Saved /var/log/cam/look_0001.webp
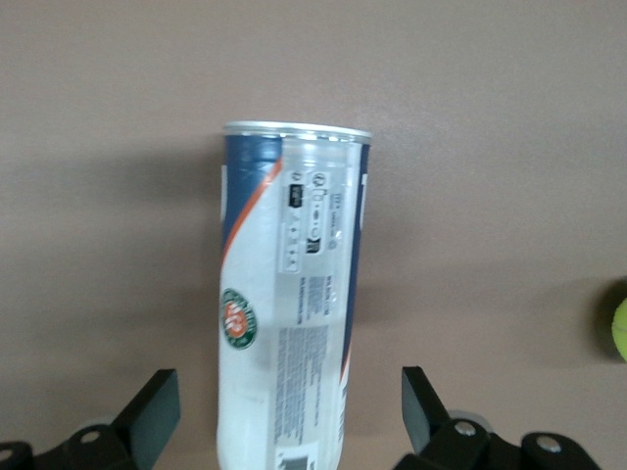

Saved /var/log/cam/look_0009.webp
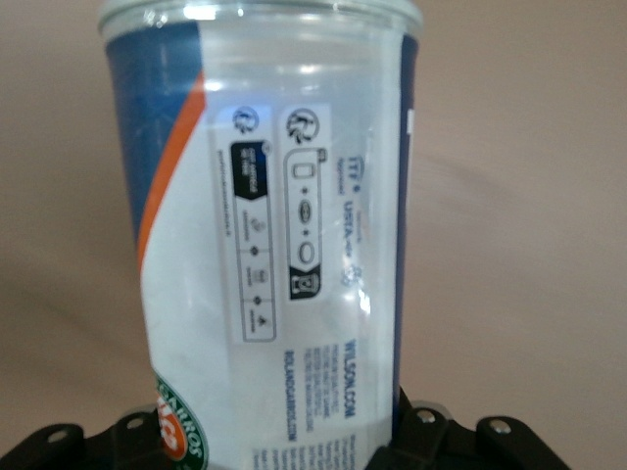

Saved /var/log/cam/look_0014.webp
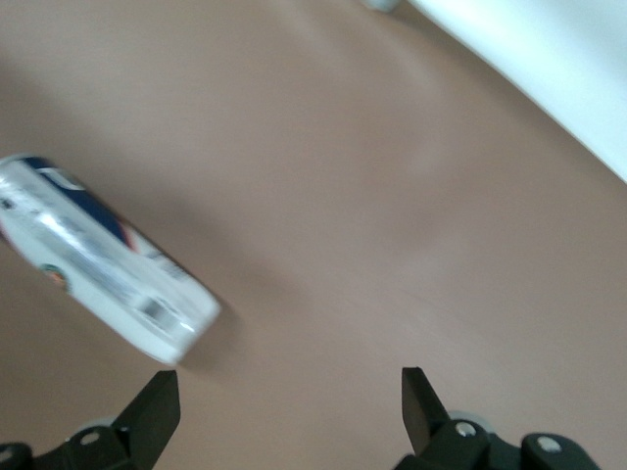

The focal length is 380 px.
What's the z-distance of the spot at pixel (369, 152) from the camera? About 39.2cm.
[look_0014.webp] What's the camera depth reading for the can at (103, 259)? The depth is 30.2cm.
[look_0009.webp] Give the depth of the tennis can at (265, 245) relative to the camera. About 7.7cm.
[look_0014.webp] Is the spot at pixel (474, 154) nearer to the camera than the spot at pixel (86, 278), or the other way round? The spot at pixel (86, 278) is nearer the lens.
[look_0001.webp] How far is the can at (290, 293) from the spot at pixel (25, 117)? About 19.2cm apart.
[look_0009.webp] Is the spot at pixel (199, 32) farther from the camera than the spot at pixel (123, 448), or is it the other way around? That's the spot at pixel (123, 448).
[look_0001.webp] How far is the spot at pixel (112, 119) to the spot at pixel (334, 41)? Straight line: 13.9cm.
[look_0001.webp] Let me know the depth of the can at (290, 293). Its depth is about 16.8cm.
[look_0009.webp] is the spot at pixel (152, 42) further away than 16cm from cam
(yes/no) No
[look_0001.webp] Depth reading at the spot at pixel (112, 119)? It's about 22.3cm away.
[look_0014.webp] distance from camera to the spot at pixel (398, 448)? Its depth is about 38.1cm.
